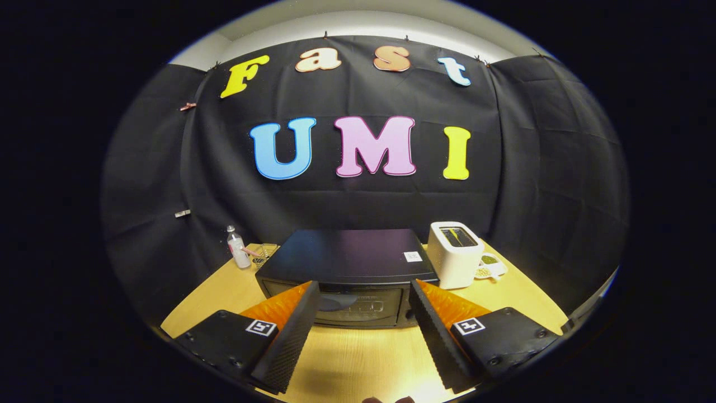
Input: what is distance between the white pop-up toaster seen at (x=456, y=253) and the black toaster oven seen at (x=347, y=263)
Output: ~27.0 centimetres
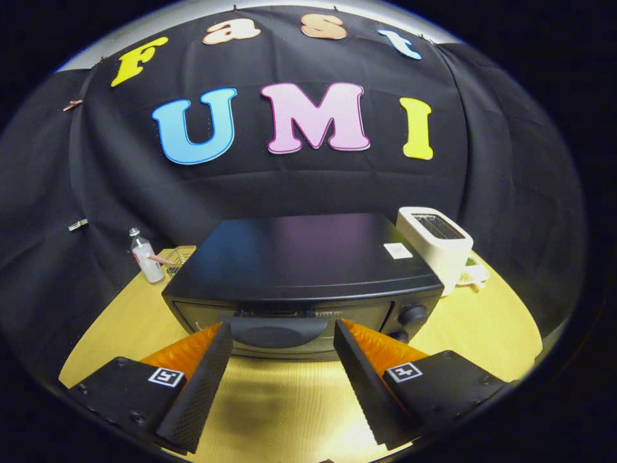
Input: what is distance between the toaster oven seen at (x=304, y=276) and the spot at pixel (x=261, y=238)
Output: ~12.0 centimetres
